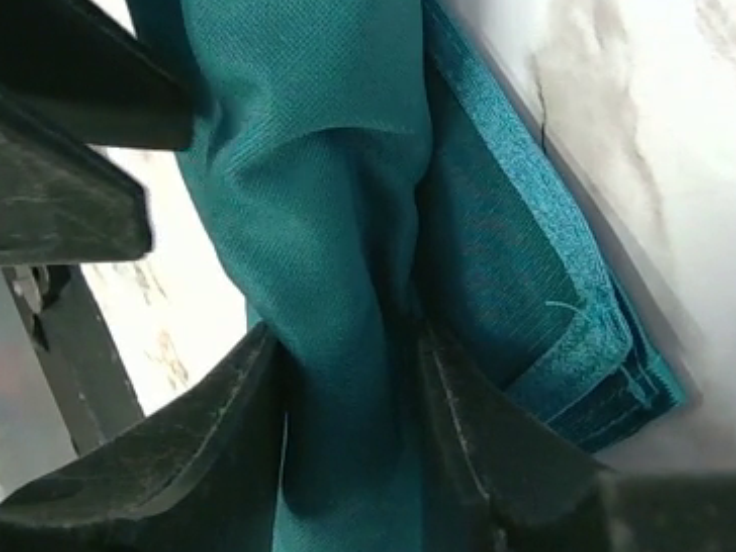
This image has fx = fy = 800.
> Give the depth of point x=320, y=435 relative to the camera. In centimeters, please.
13.3
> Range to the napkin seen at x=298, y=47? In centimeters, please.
10.9
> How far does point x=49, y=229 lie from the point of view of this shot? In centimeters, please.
11.1
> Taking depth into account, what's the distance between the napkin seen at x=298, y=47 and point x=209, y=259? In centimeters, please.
12.8
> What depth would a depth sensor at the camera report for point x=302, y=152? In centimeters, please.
11.5
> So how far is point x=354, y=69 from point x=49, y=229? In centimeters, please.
4.8
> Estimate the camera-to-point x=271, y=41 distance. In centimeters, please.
10.9
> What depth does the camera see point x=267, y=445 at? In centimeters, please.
12.2
